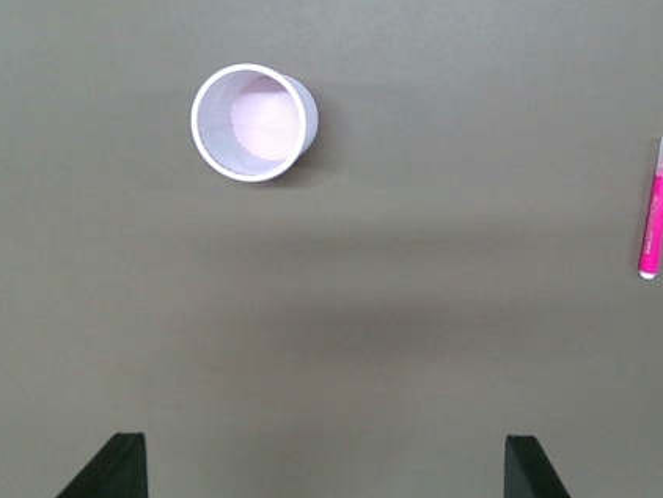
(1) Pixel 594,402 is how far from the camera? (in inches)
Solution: 23.6 inches
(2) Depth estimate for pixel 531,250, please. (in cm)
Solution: 56.7 centimeters
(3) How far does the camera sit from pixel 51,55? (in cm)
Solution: 57.1 centimeters
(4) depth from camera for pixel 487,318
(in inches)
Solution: 23.2 inches
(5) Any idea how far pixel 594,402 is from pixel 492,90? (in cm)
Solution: 32.6 centimeters
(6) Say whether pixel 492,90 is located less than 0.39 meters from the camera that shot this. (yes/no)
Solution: no
